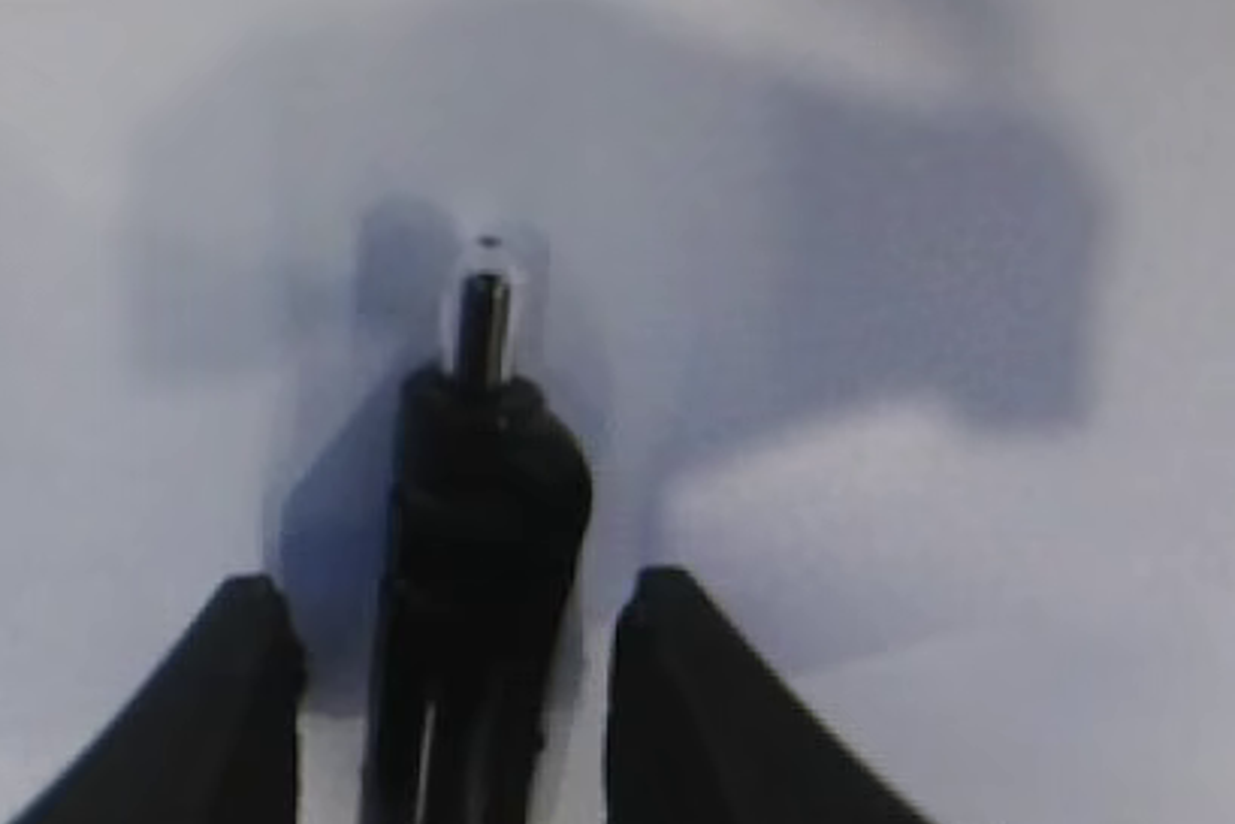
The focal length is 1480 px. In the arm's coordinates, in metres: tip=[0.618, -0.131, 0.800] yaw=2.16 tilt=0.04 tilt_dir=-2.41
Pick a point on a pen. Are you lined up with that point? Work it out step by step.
Pen: at (457, 638)
Spot straight below the gripper: (445, 616)
Gap right in the picture ~ 0.001 m
Gap up in the picture ~ 0.000 m
Picture right, in the arm's axes = (cos(yaw), sin(yaw)) = (cos(2.16), sin(2.16)) = (-0.556, 0.831)
Picture up, in the arm's axes = (-sin(yaw), cos(yaw)) = (-0.831, -0.556)
Move = gap right * picture right + gap up * picture up = 0.001 * (-0.556, 0.831) + 0.000 * (-0.831, -0.556) = (-0.001, 0.001) m
New position = tip + move = (0.618, -0.131) + (-0.001, 0.001) = (0.617, -0.130) m
Length of the move = sqrt((-0.001)**2 + 0.001**2) = 0.001 m
Lined up (within 0.02 m)? 0.001 < 0.02, so yes
